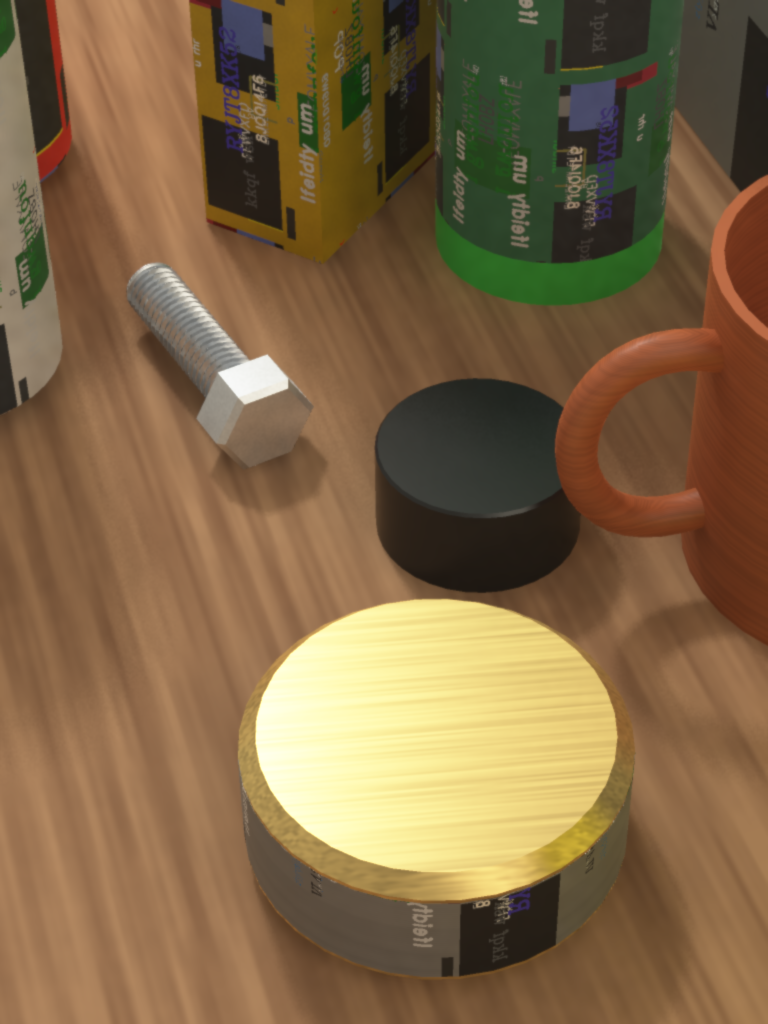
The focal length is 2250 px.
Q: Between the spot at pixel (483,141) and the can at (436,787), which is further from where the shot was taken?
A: The spot at pixel (483,141) is further away.
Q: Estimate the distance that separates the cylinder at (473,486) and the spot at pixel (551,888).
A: ~12.1 cm
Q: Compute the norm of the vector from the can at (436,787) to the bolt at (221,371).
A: Just about 15.8 cm.
